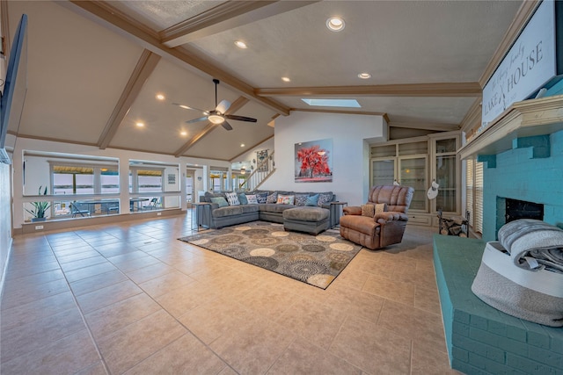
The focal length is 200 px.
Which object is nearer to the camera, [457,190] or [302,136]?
[457,190]

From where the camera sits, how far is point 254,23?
2334mm

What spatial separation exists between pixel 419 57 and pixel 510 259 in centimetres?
233

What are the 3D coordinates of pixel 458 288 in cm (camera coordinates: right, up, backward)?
(125, -71, -142)

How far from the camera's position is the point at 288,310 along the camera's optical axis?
1.79 metres

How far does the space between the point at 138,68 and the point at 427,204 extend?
716cm

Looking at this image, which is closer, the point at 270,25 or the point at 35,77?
the point at 270,25

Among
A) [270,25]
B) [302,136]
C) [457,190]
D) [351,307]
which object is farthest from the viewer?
[302,136]

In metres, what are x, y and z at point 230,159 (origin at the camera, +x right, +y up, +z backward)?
(-2.42, 1.32, -9.48)

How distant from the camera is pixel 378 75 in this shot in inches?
119

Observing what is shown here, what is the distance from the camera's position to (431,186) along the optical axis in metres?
4.78

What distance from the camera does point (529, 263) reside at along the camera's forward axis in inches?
41.8

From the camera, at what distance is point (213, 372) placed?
1.21m

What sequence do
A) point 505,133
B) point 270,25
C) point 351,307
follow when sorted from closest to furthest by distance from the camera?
point 505,133 → point 351,307 → point 270,25

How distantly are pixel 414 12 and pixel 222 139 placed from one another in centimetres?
669

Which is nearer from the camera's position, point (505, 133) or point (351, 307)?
point (505, 133)

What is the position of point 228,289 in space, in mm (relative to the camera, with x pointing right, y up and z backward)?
(-566, -1084, -2143)

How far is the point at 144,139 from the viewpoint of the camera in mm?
6195

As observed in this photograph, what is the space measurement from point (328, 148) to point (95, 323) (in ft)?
18.4

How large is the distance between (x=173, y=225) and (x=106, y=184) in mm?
5424

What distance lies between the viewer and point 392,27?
1.96m

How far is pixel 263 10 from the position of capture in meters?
2.00

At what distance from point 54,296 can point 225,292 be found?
172 cm
